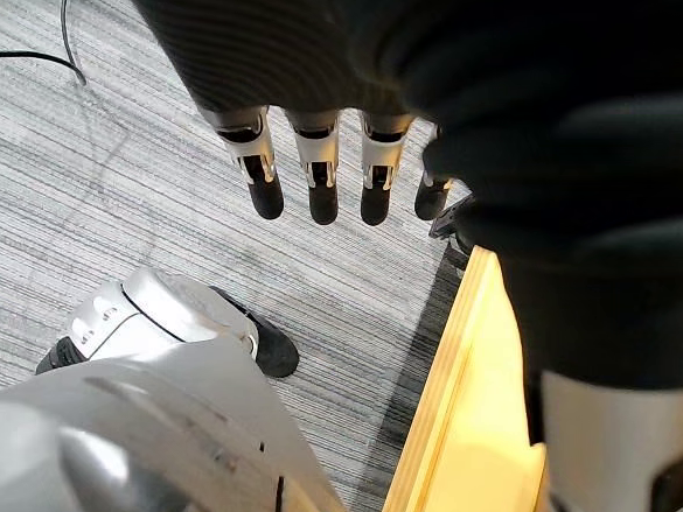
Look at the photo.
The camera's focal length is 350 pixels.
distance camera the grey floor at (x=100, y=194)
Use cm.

51.2 centimeters

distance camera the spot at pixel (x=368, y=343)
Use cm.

58.3 centimeters

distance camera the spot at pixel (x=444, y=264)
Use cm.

65.9 centimeters

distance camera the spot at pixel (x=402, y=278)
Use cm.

62.8 centimeters

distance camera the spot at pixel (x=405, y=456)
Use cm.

40.3 centimeters

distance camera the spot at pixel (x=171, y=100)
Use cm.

55.9 centimeters

